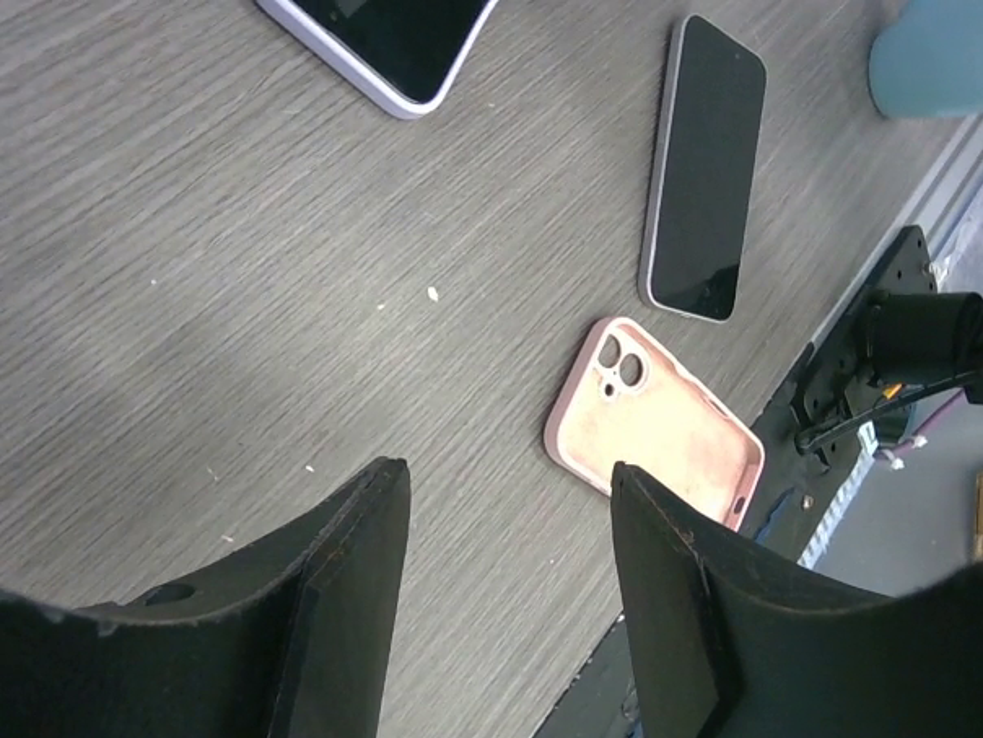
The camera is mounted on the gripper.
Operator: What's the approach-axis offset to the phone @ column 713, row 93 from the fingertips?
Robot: 245 mm.
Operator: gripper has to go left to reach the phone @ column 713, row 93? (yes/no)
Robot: No.
